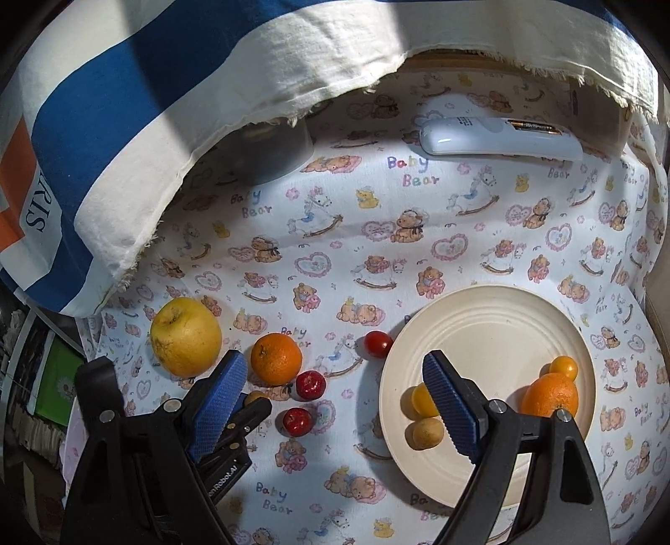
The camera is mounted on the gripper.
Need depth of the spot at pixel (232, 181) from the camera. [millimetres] About 216 millimetres
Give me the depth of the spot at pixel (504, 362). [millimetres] About 181 millimetres
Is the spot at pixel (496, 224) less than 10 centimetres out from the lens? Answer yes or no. No
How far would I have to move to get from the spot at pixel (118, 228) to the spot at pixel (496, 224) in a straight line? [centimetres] About 28.0 centimetres
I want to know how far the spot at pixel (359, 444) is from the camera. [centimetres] About 18.1 centimetres
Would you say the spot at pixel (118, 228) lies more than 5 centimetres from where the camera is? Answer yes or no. Yes
